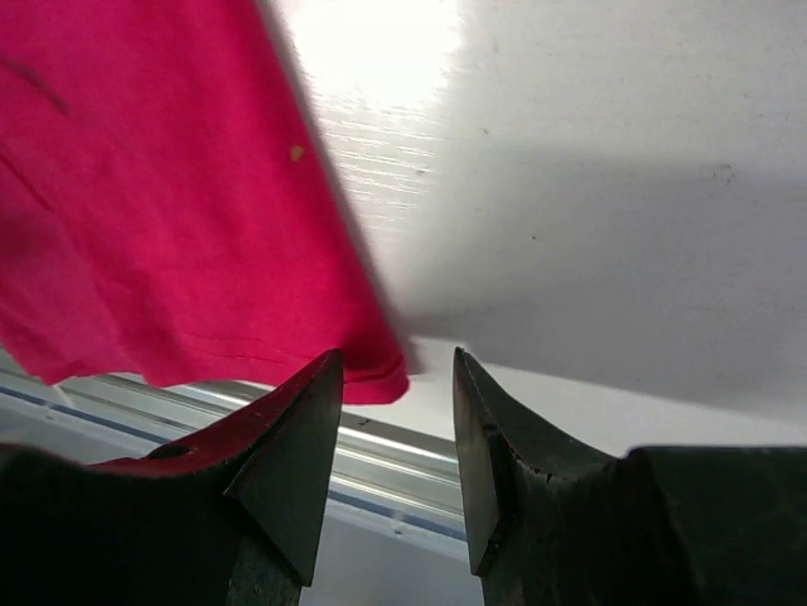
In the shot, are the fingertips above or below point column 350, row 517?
The fingertips appear above point column 350, row 517 in the shot.
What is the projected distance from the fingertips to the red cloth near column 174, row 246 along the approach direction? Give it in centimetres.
3 centimetres along the approach axis.
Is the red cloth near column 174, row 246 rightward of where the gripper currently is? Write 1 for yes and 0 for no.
0
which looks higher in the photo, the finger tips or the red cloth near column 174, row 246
In the photo, the red cloth near column 174, row 246 appears higher than the finger tips.
